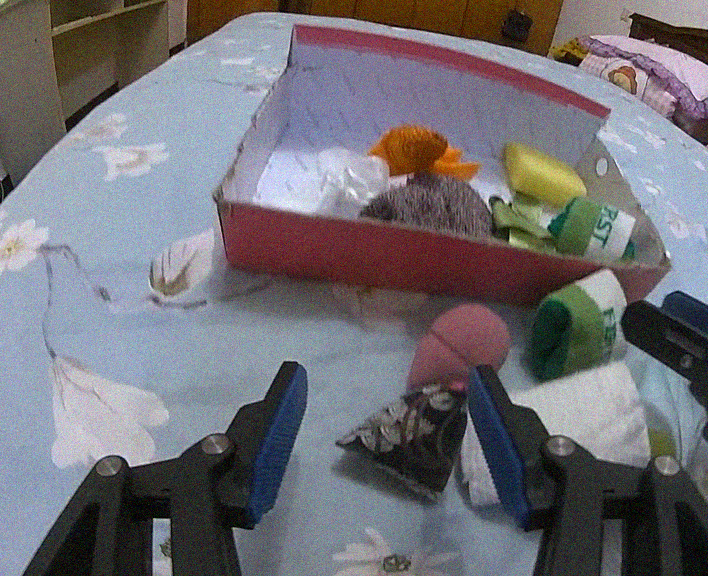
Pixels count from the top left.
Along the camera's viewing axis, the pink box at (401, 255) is one hundred eighty-one millimetres out.
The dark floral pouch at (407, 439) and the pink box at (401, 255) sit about eighty-nine millimetres from each other.
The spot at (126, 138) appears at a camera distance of two hundred seventy-two millimetres.
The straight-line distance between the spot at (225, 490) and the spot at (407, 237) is one hundred thirty-three millimetres.
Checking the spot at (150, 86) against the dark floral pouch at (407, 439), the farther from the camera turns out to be the spot at (150, 86).
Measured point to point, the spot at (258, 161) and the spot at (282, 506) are two hundred two millimetres apart.
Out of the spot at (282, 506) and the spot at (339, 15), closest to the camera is the spot at (282, 506).
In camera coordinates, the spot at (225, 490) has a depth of sixty-nine millimetres.
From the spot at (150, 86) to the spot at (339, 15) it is two thousand six hundred twenty-three millimetres.
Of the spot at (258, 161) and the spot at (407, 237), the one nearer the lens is the spot at (407, 237).
